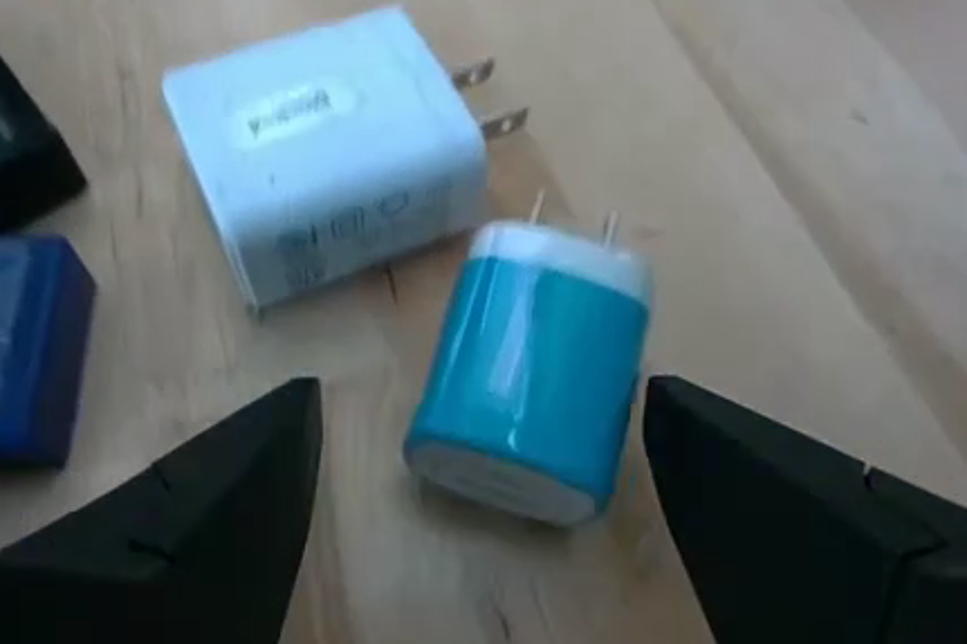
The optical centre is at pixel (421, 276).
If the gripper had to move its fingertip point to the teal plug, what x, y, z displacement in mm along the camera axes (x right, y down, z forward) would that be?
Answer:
4, -7, -17
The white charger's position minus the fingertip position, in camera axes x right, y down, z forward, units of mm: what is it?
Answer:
-24, -38, -2
